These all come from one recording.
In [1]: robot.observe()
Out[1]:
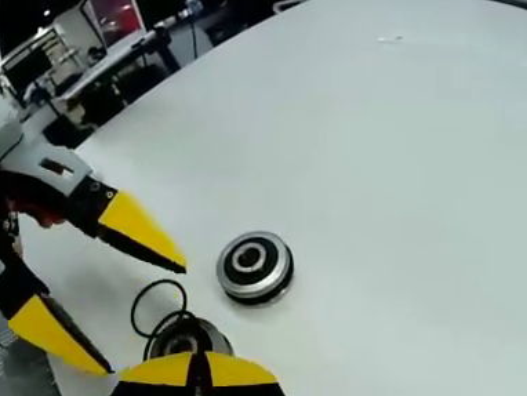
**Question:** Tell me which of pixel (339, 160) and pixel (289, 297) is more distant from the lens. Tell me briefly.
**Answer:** The more distant is pixel (339, 160).

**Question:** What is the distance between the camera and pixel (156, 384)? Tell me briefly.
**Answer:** Its depth is about 7 cm.

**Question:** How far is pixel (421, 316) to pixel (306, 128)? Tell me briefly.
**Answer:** About 19 cm apart.

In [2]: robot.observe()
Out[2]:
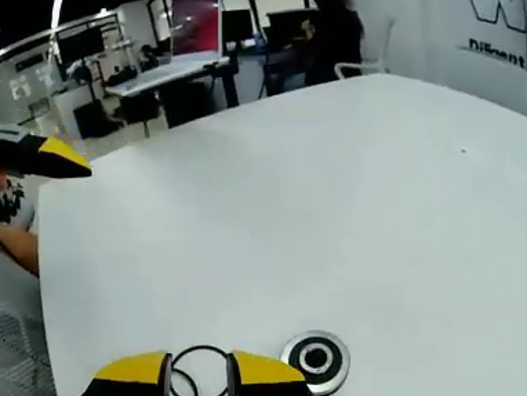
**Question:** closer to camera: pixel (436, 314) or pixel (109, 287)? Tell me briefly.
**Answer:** It's pixel (436, 314).

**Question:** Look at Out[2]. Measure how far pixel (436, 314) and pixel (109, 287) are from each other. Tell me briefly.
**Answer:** Close to 27 cm.

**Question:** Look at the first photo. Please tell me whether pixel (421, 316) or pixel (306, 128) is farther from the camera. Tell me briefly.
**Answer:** Pixel (306, 128) is further away.

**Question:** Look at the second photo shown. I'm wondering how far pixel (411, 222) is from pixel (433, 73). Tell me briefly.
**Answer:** About 161 cm apart.

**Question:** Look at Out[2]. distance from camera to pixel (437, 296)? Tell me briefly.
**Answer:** About 19 cm from the camera.

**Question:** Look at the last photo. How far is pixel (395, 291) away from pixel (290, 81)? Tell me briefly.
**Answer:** About 185 cm, straight-line.

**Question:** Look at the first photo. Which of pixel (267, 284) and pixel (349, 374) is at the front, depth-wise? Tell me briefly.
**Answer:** Pixel (349, 374) is in front.

